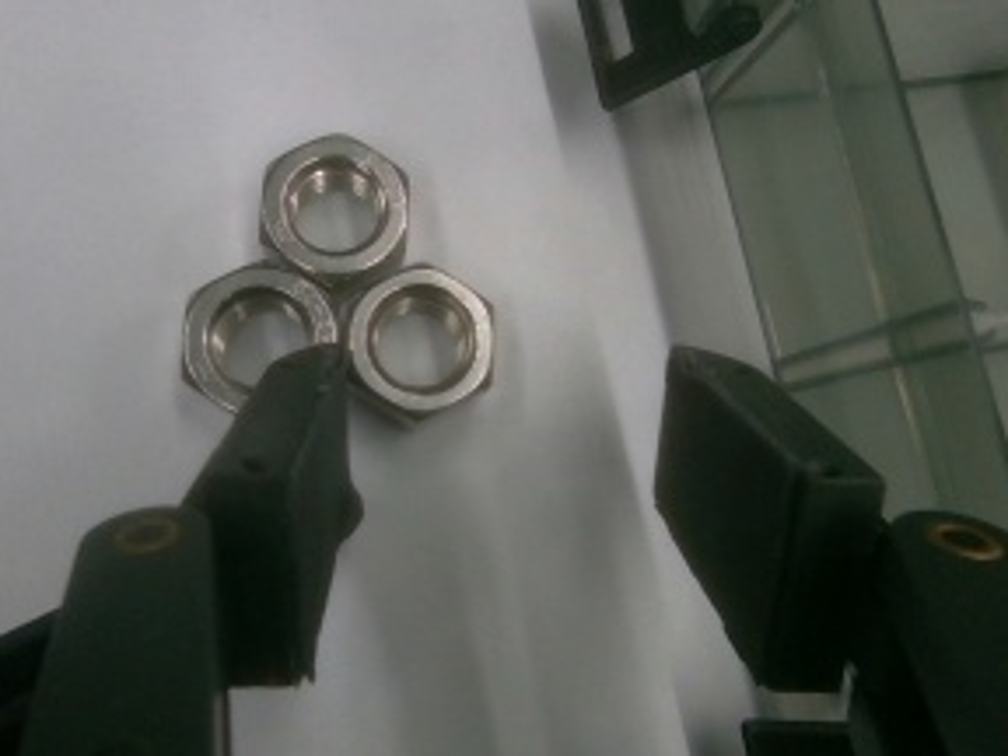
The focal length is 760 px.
Input: From this photo, how wide is the hex nut near (418,288)?
A: 2.0 cm B: 3.8 cm
Output: A
Input: Grasp planning: width of the thicker nut near (330,166)?
A: 2.1 cm B: 1.0 cm
Output: A
Input: Estimate how far the hex nut near (418,288) lies from the thicker nut near (330,166) in the physical scene.
A: 4.0 cm B: 1.2 cm C: 7.2 cm D: 2.2 cm
Output: D
Input: How far off is the hex nut near (418,288) from whoever took this picture?
A: 23.1 cm B: 11.1 cm
Output: B
